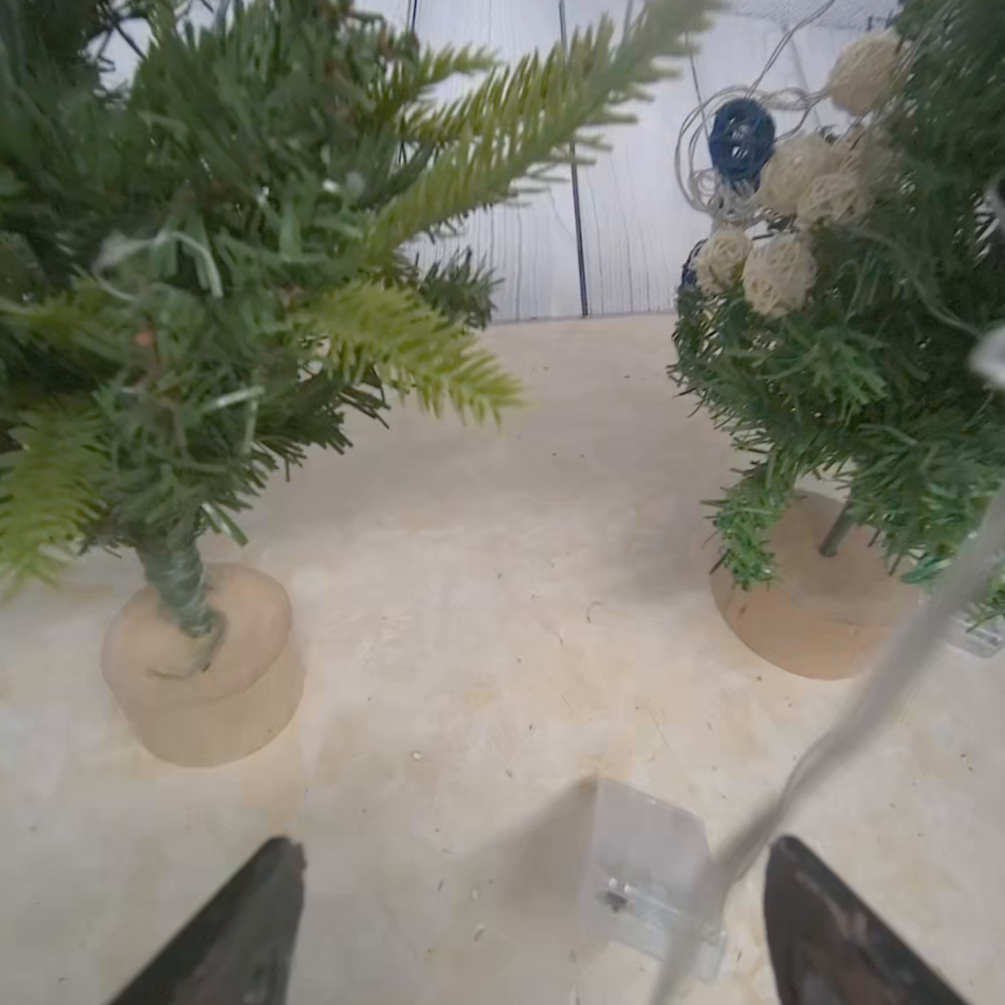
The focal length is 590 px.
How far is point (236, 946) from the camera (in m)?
0.071
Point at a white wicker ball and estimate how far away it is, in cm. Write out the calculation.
Location: (779, 271)
Opposite edges: (765, 243), (794, 308)
Span in pixels = sqrt((794 - 765)**2 + (308 - 243)**2) = 71 px
Physical span ~ 2.9 cm
Depth = focal length * physical span / span in pixels = 590 * 2.9 / 71 = 24.1 cm
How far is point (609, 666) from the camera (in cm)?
33.5
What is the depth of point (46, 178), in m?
0.102
